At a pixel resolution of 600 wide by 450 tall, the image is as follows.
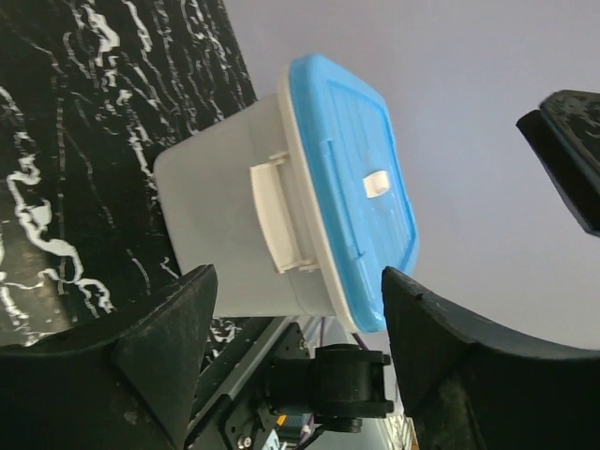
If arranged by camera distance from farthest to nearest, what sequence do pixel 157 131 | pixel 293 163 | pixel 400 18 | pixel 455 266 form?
1. pixel 455 266
2. pixel 400 18
3. pixel 157 131
4. pixel 293 163

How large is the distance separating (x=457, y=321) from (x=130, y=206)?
0.320 metres

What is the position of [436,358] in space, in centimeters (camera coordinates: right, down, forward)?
(3.4, 3.2, 9.1)

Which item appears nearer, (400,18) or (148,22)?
(148,22)

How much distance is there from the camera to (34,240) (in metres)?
0.260

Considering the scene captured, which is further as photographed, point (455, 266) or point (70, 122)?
point (455, 266)

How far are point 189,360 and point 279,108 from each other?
202 mm

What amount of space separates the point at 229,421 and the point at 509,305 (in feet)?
1.644

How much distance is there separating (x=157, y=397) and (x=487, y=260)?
24.70 inches

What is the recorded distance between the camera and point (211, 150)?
12.79 inches

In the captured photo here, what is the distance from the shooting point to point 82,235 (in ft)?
0.958

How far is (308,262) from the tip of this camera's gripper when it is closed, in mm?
136

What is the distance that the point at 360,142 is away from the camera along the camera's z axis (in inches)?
15.54

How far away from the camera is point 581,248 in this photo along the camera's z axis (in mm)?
551

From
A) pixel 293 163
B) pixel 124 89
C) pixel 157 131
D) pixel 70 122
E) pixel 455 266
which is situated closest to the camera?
pixel 293 163

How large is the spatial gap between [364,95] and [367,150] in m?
0.062

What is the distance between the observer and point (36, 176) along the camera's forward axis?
0.886ft

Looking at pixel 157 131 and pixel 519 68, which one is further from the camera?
pixel 519 68

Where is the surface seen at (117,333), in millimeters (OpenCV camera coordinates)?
(-40, 23, 79)

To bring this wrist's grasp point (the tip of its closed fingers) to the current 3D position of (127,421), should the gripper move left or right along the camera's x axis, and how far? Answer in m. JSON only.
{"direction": "left", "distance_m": 0.034}

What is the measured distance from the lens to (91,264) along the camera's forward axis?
29.4 centimetres

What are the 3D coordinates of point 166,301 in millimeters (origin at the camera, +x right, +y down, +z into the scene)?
(-38, 21, 102)

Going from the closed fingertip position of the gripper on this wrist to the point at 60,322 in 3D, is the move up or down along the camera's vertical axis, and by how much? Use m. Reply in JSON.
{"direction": "down", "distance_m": 0.050}

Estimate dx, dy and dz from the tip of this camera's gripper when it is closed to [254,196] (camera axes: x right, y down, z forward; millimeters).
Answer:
(-32, -42, 114)

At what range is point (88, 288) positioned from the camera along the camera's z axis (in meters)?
0.288

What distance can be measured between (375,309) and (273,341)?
0.797 feet

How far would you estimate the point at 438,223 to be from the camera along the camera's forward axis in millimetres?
622
